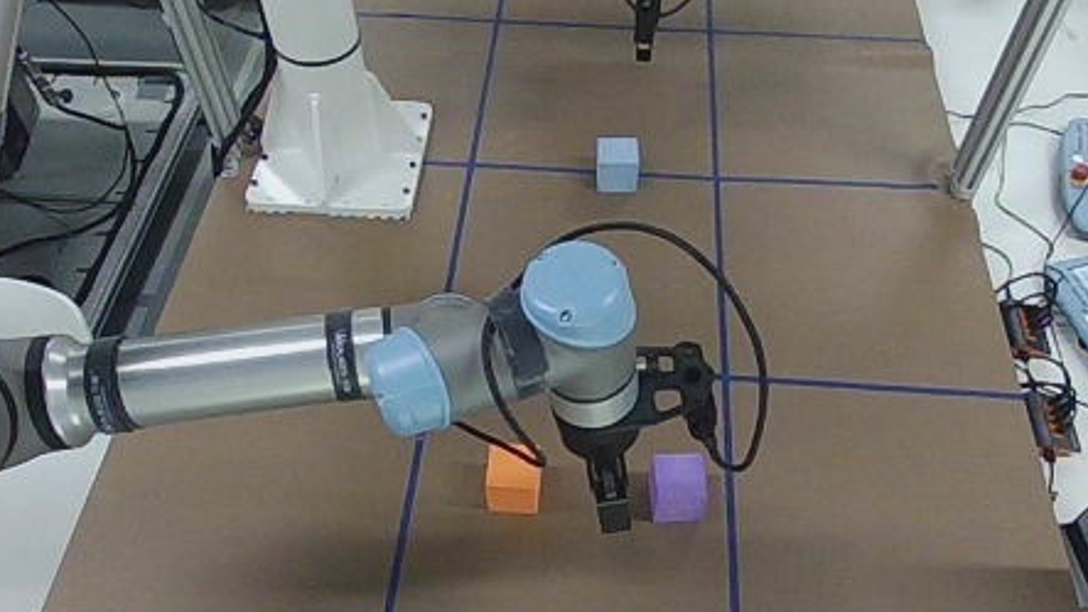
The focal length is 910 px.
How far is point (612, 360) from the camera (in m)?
0.652
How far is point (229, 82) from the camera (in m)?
1.374
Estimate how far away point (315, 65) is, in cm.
127.2
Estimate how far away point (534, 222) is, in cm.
140.2
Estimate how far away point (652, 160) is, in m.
1.481
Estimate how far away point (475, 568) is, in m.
1.071
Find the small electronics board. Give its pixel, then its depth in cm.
(1047, 389), 130.1 cm
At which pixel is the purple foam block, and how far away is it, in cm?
(679, 480), 107.3 cm
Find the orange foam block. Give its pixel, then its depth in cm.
(512, 482), 107.0 cm
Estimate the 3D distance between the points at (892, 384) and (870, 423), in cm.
7.7
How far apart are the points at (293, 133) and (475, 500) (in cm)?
69.6
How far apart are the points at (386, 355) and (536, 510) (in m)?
0.521
